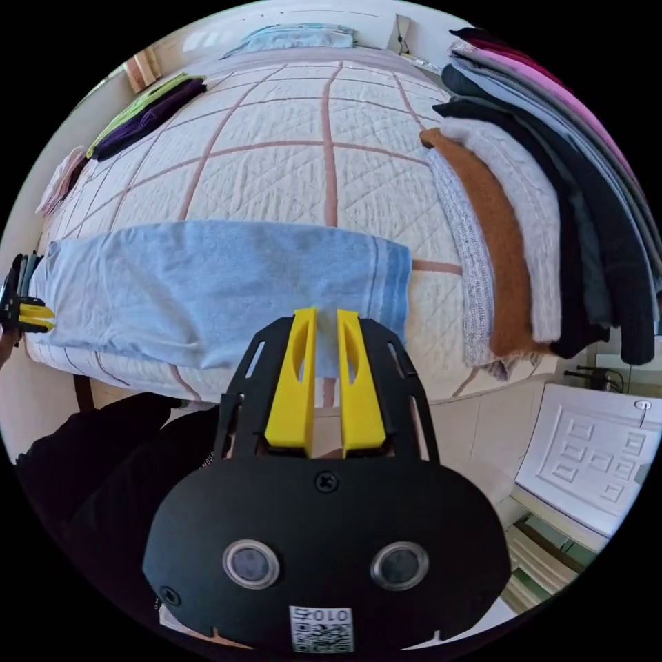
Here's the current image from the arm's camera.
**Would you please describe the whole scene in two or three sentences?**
A fisheye view shows a bed with a pale, quilted cover crossed by pinkish-brown lines, with a light blue piece of fabric laid out near the front edge. Folded clothes in several colours are gathered on the right, with a smaller group on the far left side. A black gripper with yellow fingers is in the foreground, part of a similar one shows at the left edge, and a white door is at the lower right.

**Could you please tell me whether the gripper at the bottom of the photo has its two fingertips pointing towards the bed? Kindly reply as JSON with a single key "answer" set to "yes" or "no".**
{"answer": "yes"}

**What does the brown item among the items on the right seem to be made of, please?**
A soft, fuzzy knit fabric

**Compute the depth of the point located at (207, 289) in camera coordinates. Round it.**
7in.

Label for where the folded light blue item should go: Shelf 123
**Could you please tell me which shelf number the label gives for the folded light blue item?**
Shelf 123

